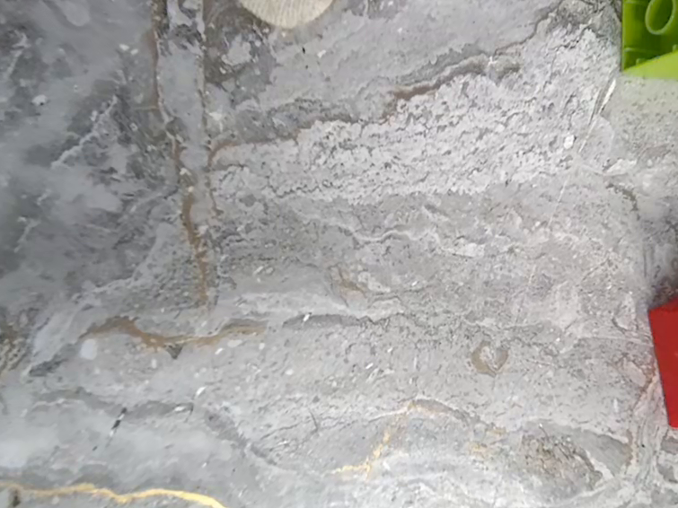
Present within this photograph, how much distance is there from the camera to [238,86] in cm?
17.7

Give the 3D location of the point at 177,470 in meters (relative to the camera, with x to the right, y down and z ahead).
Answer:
(-0.045, 0.058, 0.170)

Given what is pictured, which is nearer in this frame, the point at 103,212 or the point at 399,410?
the point at 103,212

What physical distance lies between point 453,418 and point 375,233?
0.211ft

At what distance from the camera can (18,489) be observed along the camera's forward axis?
0.519ft

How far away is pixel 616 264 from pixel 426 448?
9.9 cm

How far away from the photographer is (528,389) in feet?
0.68

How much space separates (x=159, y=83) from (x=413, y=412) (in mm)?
118

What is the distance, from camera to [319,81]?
0.18 metres

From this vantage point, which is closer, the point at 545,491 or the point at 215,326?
the point at 215,326

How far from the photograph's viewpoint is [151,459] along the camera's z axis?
0.17 m

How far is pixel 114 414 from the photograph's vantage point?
0.542 feet

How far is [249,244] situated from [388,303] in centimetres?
4.7

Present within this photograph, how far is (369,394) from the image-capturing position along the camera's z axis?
18.8 centimetres

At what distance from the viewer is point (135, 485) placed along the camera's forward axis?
0.546 ft

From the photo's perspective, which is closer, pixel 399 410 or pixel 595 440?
pixel 399 410

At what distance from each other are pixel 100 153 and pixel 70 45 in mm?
26

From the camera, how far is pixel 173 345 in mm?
170

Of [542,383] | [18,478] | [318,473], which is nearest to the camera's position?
[18,478]

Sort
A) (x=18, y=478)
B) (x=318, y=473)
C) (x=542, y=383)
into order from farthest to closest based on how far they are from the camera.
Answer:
(x=542, y=383) → (x=318, y=473) → (x=18, y=478)

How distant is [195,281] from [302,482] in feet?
0.21

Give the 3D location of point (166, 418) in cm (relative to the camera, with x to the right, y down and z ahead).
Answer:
(-4.7, 4.3, 16.9)

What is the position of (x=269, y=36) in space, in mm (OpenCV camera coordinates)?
(-18, -57, 180)
